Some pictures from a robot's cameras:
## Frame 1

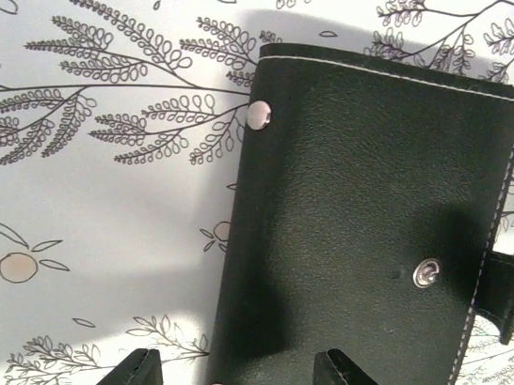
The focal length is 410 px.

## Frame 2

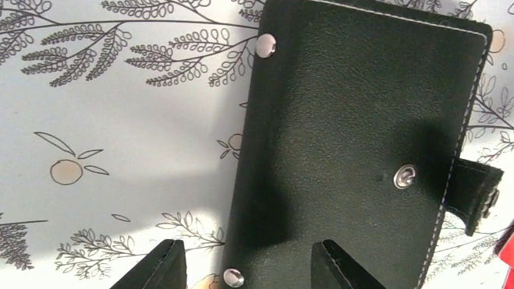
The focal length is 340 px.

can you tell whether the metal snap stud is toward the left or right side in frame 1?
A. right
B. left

A

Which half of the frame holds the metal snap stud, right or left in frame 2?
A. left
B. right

B

